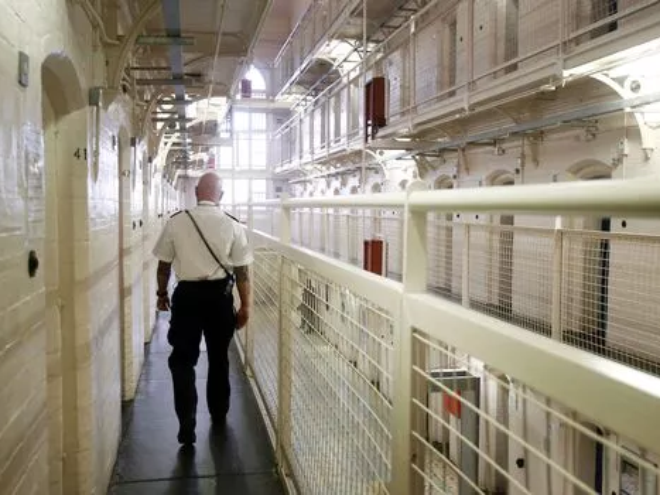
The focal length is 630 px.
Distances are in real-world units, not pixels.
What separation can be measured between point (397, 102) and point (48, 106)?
742cm

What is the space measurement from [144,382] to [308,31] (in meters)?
11.1

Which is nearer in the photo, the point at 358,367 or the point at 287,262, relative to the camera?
the point at 358,367

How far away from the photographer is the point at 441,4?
8.88 m

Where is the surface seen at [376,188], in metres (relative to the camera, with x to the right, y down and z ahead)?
(0.92, -1.15, 12.38)

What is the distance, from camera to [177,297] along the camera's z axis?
169 inches

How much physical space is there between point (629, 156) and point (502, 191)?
4300 mm

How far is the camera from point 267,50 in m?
21.1

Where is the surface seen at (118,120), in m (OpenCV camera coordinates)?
(-1.50, -0.90, 4.59)

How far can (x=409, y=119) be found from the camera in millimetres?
8139

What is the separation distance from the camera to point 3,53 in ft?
6.02

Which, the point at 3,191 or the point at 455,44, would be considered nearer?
the point at 3,191

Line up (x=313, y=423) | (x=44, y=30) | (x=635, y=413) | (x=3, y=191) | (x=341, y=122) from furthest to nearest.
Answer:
(x=341, y=122)
(x=313, y=423)
(x=44, y=30)
(x=3, y=191)
(x=635, y=413)

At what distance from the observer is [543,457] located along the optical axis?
0.98m

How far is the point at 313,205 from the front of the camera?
2929 millimetres

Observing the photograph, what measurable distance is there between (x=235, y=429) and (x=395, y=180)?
701cm

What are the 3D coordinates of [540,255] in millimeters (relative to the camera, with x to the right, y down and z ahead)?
(1888, 70, 5605)

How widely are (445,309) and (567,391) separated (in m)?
0.43

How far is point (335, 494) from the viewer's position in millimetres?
2443

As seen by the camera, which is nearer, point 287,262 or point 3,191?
point 3,191

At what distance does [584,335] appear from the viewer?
18.1 feet

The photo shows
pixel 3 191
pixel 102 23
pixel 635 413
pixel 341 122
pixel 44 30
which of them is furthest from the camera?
pixel 341 122

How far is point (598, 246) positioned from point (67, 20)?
14.6ft
